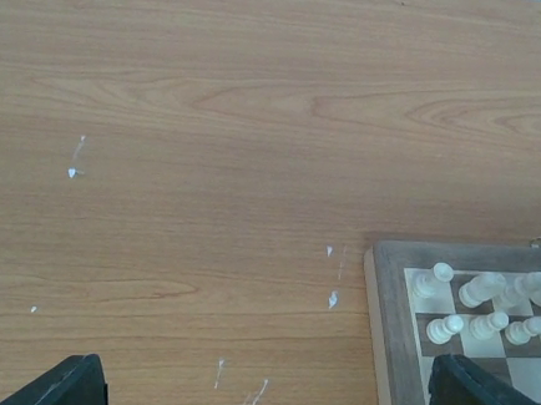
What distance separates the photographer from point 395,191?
41.5 cm

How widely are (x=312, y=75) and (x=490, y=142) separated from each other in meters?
0.179

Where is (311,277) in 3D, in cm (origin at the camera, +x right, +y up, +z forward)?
(3.0, -5.6, 36.3)

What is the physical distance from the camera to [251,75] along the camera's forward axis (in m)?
0.451

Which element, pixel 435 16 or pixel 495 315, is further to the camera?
pixel 435 16

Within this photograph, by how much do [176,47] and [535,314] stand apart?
37.2cm

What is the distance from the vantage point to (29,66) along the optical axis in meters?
0.414

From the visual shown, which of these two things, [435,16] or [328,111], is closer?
[328,111]

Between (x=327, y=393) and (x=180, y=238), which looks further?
(x=180, y=238)

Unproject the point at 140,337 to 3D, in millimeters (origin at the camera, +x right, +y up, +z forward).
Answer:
(-87, -90, 322)

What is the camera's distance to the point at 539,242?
0.409 metres

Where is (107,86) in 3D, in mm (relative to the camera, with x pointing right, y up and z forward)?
(-140, 99, 417)

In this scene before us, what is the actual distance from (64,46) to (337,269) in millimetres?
307

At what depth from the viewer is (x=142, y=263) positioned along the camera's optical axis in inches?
13.64

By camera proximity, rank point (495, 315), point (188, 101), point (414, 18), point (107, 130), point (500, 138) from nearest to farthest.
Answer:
point (495, 315) < point (107, 130) < point (188, 101) < point (500, 138) < point (414, 18)

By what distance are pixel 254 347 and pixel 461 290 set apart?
15.2 cm

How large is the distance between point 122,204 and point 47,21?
205 millimetres

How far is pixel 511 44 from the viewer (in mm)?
537

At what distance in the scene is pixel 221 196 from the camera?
38.4cm

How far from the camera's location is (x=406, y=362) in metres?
0.318

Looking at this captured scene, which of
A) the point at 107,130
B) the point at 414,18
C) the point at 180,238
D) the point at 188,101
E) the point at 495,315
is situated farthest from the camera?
the point at 414,18

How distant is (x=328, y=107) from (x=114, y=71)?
19.3 cm

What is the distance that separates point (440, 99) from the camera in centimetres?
47.7
